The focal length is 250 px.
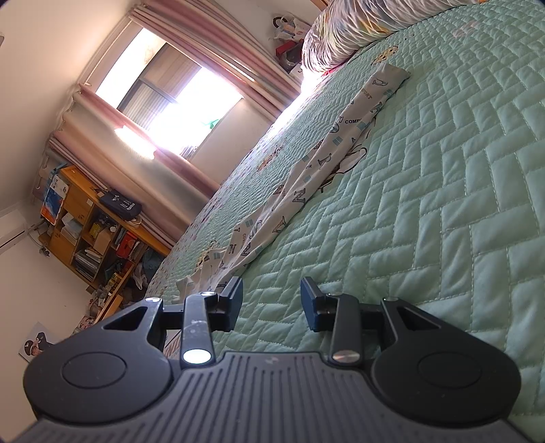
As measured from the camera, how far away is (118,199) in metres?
2.17

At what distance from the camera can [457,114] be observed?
0.447ft

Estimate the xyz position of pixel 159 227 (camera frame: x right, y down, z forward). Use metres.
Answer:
(-1.140, 0.044, 2.386)

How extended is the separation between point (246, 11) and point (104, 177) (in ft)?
7.40

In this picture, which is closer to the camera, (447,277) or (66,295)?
(447,277)

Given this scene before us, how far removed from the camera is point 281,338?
0.505ft

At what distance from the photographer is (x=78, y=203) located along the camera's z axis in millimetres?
1981

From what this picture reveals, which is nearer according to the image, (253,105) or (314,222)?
(314,222)

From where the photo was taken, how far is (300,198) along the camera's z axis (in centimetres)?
27.8

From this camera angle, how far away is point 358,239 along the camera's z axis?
0.16 m

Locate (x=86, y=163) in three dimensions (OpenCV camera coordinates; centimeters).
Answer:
(-198.6, -63.4, 212.3)

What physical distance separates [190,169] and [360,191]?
7.706 feet

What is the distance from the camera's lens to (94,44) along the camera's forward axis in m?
1.58

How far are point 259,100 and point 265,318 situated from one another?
7.816 feet

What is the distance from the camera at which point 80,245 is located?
213.9 cm

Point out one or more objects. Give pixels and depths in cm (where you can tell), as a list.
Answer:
- green quilt (443, 204): 11.3 cm
- printed garment (326, 160)

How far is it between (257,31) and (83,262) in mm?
2991

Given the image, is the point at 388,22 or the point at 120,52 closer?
the point at 388,22
